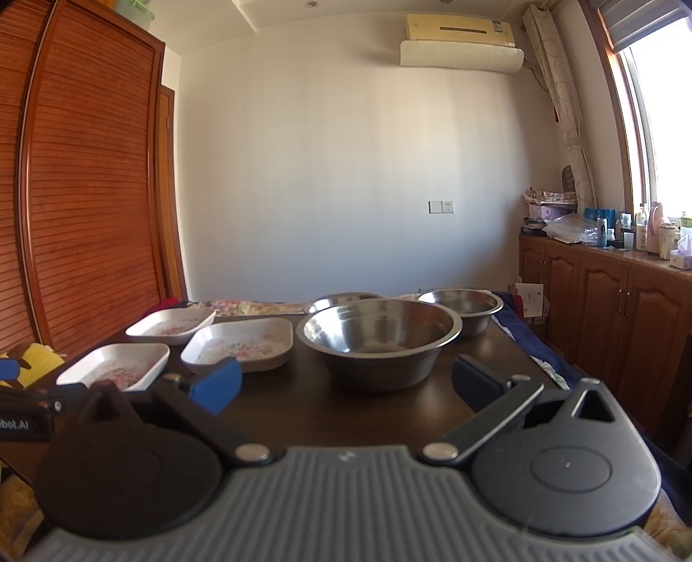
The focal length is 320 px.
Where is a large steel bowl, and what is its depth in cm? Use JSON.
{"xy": [379, 342], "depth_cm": 38.9}
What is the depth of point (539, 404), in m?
0.073
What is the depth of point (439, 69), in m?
1.881
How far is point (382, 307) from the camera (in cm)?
40.1
